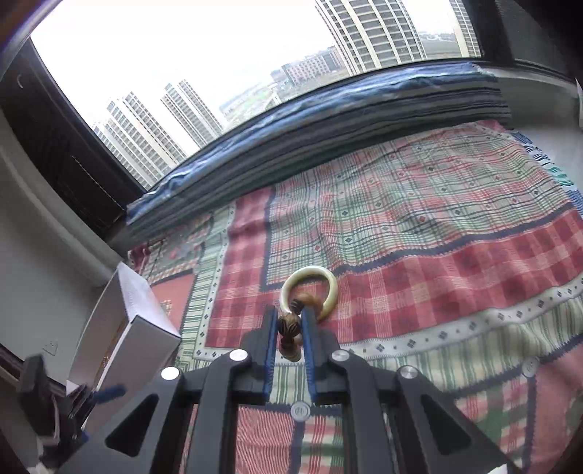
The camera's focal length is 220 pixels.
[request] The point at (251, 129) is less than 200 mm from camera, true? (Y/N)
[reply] N
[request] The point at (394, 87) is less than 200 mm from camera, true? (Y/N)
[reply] N
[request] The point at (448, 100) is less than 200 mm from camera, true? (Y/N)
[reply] N
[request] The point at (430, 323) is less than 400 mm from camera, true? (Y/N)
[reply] Y
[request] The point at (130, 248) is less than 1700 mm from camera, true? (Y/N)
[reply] Y
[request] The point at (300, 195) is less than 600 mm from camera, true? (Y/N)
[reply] Y
